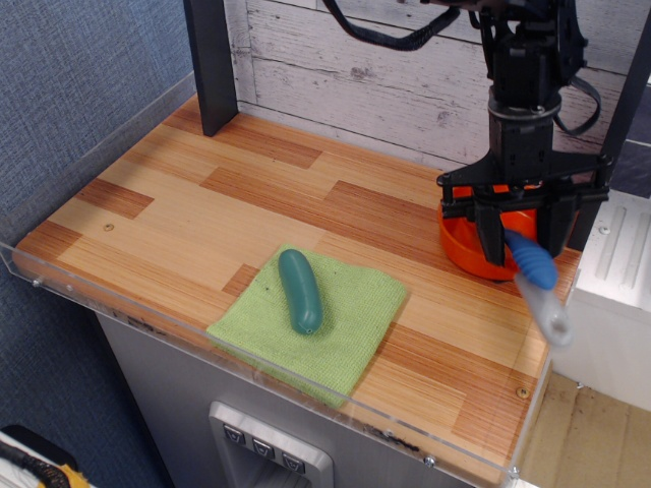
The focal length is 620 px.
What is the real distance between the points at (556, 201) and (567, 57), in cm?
9.0
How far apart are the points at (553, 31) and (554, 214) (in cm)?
11.0
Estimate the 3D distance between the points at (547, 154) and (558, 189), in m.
0.033
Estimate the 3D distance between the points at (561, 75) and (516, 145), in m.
0.047
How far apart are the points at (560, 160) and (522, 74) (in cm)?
7.3
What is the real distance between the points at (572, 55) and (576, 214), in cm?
9.9
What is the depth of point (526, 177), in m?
0.373
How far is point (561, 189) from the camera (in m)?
0.381
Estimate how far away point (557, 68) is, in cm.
32.9
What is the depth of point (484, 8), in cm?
30.6
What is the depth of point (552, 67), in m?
0.336
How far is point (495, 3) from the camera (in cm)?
28.8
